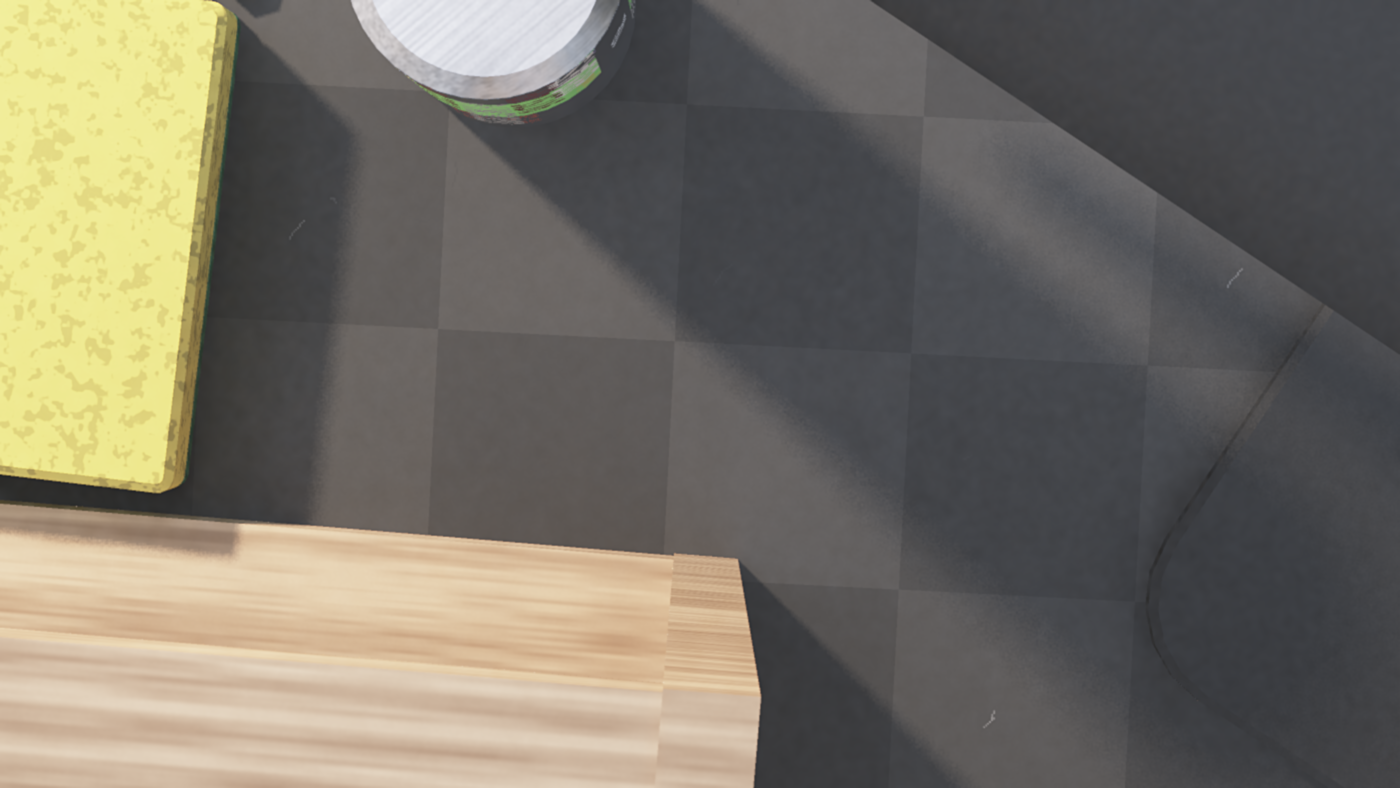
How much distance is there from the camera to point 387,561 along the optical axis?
35.05 inches

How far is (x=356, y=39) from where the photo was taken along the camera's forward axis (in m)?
0.902

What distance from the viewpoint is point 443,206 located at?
903 mm

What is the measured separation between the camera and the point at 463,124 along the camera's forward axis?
2.960 feet

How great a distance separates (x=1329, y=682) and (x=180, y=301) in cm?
26.2

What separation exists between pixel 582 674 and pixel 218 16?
0.162m

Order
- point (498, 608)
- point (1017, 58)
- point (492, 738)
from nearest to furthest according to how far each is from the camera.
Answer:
point (492, 738)
point (1017, 58)
point (498, 608)

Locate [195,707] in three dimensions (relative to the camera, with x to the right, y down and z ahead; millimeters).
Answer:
(-72, 45, 588)

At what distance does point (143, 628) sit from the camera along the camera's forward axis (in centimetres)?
89.1

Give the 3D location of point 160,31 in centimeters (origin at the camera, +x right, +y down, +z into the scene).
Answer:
(-11.5, -7.7, 87.2)

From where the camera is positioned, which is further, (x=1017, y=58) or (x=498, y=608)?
(x=498, y=608)

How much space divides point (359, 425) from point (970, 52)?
18.4 cm

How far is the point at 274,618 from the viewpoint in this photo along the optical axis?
891 millimetres

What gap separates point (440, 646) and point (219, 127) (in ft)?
0.400

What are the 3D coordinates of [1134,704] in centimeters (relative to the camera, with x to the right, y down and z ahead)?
(9.6, 6.8, 90.5)

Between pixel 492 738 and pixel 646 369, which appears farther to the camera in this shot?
pixel 646 369

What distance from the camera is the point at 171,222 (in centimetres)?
87.3

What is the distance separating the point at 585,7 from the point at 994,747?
0.726 ft

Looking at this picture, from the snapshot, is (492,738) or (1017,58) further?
(1017,58)

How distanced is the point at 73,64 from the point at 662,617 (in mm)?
173

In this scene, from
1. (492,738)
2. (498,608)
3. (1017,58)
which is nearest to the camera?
(492,738)

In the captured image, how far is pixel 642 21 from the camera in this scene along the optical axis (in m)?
0.902

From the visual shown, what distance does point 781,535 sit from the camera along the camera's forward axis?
904mm
